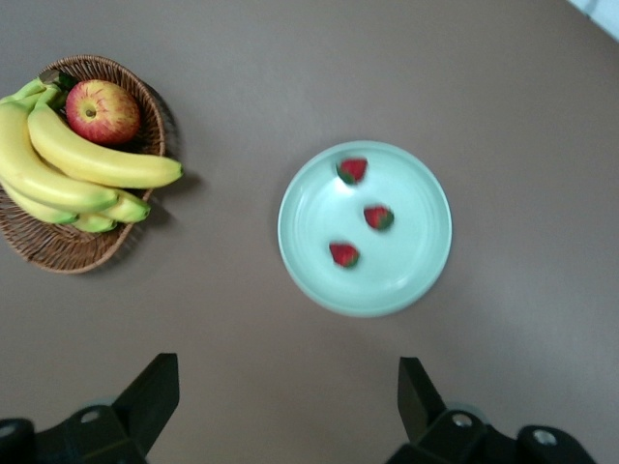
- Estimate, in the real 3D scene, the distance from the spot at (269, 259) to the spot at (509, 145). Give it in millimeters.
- approx. 314 millimetres
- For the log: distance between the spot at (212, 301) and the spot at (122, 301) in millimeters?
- approx. 130 millimetres
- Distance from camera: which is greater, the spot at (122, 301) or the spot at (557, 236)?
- the spot at (122, 301)
